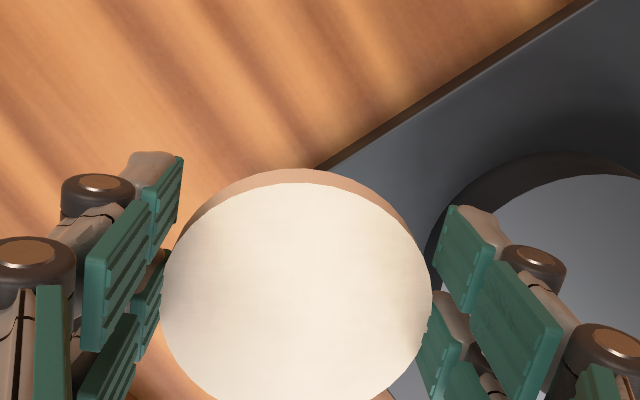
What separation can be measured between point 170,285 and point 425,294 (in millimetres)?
70

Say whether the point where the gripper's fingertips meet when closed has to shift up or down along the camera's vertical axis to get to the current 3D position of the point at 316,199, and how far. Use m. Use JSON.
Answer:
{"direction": "up", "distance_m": 0.022}

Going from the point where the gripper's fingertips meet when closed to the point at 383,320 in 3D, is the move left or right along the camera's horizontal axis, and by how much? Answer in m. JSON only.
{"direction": "right", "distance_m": 0.022}

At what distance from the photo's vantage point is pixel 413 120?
0.267 m

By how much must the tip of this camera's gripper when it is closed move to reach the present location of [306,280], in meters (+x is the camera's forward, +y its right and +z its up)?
(0.005, 0.000, 0.000)

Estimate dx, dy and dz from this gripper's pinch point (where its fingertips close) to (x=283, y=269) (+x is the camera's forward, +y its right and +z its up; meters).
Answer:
(0.004, -0.006, 0.004)

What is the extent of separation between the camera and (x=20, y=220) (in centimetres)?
29.7

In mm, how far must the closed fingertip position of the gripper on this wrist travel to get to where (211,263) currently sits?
26

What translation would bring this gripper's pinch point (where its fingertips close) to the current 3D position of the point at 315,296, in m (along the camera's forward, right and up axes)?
(0.007, 0.003, -0.004)

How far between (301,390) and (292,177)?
0.065 meters

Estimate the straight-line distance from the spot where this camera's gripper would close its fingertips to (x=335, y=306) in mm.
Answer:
14

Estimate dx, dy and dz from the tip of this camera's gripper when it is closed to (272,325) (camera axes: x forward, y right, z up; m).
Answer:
(0.010, -0.009, -0.013)

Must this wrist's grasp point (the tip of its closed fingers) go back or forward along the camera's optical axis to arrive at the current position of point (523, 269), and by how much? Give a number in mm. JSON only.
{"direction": "back", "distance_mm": 22}

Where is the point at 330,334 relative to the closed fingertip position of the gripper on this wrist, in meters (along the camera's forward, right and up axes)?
(0.012, 0.007, -0.016)

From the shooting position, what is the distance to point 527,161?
0.268m

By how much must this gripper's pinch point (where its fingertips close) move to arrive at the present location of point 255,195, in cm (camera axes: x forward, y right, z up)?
(-0.4, -1.3, 2.3)

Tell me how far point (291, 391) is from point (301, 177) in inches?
2.58

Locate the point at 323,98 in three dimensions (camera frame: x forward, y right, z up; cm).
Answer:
(28.0, 0.2, 5.1)

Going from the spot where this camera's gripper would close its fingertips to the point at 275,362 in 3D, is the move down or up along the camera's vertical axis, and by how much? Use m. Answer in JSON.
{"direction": "down", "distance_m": 0.025}

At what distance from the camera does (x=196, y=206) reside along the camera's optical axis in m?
0.298
